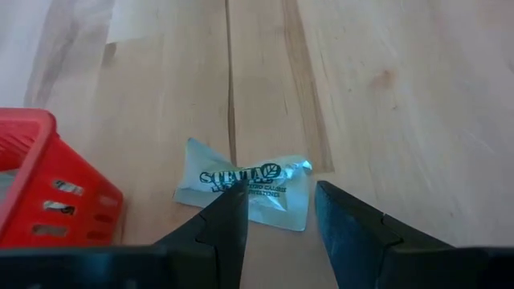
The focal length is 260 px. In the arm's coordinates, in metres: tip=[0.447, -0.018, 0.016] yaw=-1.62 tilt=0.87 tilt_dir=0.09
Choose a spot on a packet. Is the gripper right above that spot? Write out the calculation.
Packet: pixel (275, 198)
Spot straight below the gripper: (283, 192)
Error right in the picture ≈ -0.004 m
Error up in the picture ≈ -0.002 m
Picture right, in the arm's axes = (cos(yaw), sin(yaw)) = (cos(-1.62), sin(-1.62)) = (-0.049, -0.999)
Picture up, in the arm's axes = (-sin(yaw), cos(yaw)) = (0.999, -0.049)
Move = error right · picture right + error up · picture up = -0.004 · (-0.049, -0.999) + (-0.002) · (0.999, -0.049) = (-0.002, 0.004) m
New position = tip + move = (0.447, -0.018) + (-0.002, 0.004) = (0.445, -0.014) m
Length of the move = √((-0.002)² + 0.004²) = 0.004 m
Lined up (within 0.02 m)? 0.004 < 0.02, so yes
